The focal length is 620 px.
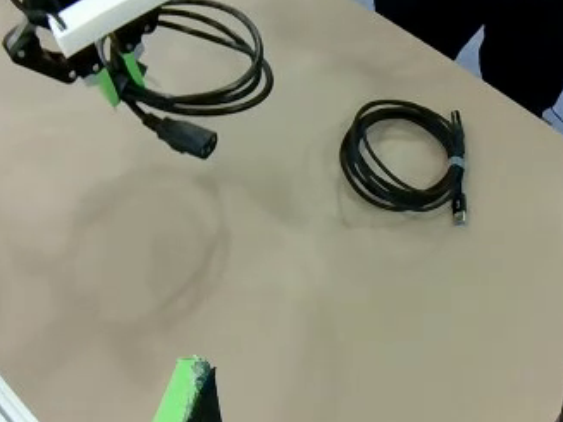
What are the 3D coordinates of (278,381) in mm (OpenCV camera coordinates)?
(-5, 148, 530)

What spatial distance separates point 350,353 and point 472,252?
161mm

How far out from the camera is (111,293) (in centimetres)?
57.0

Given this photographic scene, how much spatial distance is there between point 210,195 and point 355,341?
204 mm

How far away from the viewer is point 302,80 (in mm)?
698

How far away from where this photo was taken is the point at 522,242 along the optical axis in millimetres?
597

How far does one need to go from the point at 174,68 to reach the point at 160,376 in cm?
35.5

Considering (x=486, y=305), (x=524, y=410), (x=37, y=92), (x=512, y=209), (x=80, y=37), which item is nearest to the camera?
(x=80, y=37)

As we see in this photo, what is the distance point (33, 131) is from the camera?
2.171 ft

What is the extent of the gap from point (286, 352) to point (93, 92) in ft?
1.218

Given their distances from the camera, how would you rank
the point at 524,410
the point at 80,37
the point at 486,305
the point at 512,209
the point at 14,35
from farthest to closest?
1. the point at 512,209
2. the point at 486,305
3. the point at 524,410
4. the point at 14,35
5. the point at 80,37

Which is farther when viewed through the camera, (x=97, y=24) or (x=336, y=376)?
(x=336, y=376)

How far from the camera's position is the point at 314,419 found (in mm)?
512

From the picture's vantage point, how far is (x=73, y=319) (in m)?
0.556

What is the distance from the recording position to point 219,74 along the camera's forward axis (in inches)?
27.59

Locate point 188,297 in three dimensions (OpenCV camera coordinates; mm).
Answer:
(-87, 78, 568)

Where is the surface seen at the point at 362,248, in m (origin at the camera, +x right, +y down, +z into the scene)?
(0.077, 0.036, 0.592)

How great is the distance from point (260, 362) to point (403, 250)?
175 millimetres

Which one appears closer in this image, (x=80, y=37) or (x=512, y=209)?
(x=80, y=37)

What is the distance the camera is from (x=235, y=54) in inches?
28.22

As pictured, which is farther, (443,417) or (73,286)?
(73,286)

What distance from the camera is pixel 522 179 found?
63.4 cm

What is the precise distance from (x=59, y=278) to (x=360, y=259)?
0.291 m
